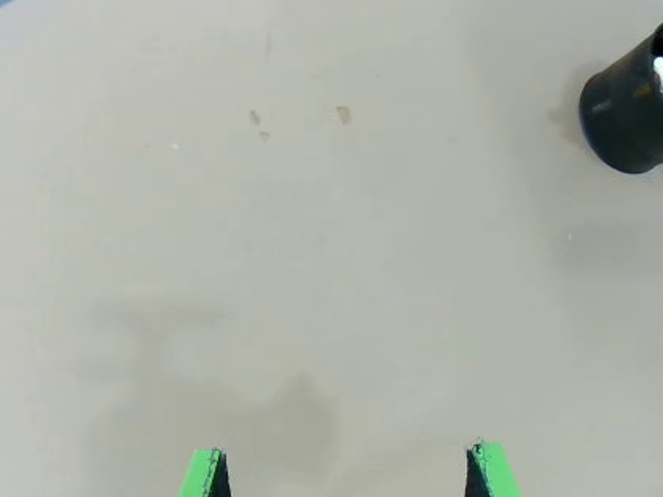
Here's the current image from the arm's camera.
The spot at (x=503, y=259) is 0 mm above the table.
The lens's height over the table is 360 mm.
